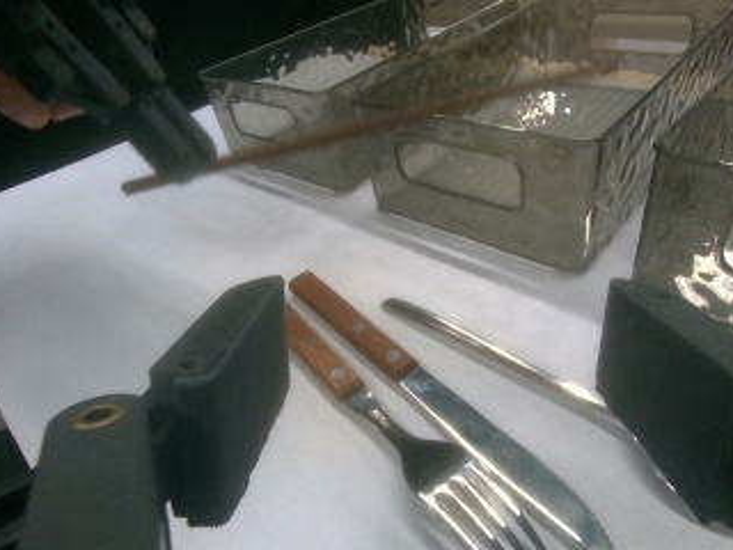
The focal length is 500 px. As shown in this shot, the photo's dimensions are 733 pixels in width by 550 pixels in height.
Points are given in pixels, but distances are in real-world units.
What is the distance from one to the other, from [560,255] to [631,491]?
0.399 feet

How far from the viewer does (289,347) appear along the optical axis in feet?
0.82

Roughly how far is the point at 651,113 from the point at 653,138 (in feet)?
0.07

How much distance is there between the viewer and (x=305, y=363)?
0.784 ft

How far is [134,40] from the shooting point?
23.9 cm

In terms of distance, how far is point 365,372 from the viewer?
0.772ft

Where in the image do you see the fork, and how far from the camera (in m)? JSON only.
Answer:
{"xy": [372, 413], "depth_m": 0.210}

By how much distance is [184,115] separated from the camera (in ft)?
0.81

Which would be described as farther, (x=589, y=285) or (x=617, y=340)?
(x=589, y=285)

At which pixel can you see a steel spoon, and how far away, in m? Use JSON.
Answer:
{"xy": [516, 365], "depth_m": 0.219}

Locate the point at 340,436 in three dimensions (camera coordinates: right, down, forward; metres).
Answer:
(-0.011, 0.068, 0.211)

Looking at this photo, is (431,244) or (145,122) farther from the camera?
(431,244)

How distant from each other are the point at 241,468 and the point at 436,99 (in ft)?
1.09

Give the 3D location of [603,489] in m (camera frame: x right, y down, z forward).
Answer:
(0.084, 0.076, 0.171)

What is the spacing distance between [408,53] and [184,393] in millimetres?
354

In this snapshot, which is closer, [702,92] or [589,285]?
[589,285]

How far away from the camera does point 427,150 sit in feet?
0.92

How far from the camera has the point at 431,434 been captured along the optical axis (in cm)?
20.3

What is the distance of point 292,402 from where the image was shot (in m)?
0.23
